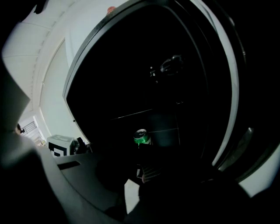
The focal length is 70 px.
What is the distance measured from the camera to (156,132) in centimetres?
39.3

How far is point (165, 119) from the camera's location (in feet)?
1.15

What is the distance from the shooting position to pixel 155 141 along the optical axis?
41.1 cm

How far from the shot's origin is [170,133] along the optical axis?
1.206 ft
